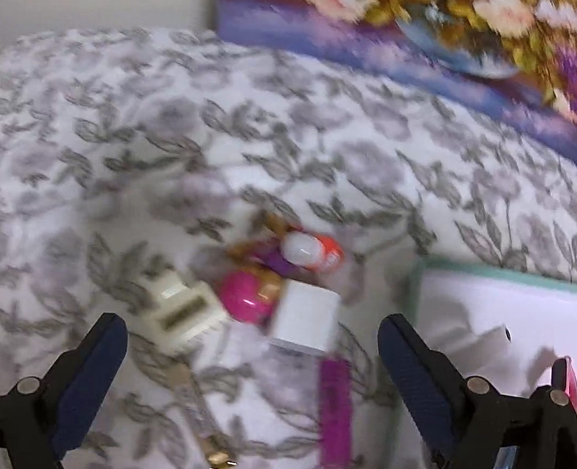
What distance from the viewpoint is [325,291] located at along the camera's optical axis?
22.1 cm

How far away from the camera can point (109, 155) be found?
291mm

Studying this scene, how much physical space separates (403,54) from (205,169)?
278mm

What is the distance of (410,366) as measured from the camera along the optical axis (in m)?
0.09

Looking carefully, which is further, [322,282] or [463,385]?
[322,282]

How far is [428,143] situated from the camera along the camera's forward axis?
0.33 meters

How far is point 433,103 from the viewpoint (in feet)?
1.19

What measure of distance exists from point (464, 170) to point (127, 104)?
1.260ft

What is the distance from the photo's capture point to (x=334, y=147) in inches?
12.27

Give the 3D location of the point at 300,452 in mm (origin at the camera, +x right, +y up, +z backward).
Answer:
(13, -150, -193)

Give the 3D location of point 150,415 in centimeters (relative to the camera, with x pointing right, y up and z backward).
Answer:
(-9.4, -12.9, -19.3)

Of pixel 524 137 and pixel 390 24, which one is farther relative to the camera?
pixel 524 137

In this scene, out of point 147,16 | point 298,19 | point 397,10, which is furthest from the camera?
point 147,16

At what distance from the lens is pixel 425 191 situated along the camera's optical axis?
29.6cm

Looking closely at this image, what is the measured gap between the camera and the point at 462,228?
11.14 inches

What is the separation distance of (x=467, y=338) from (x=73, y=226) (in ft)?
1.15

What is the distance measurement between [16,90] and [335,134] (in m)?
0.47

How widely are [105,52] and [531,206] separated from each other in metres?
0.60

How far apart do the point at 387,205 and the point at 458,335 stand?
0.13m

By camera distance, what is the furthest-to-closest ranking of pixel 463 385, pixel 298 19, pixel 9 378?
pixel 298 19 → pixel 9 378 → pixel 463 385

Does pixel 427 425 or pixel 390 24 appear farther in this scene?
pixel 390 24

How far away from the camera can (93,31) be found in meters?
0.41

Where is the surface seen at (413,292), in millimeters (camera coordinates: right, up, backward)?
(92, -42, -229)
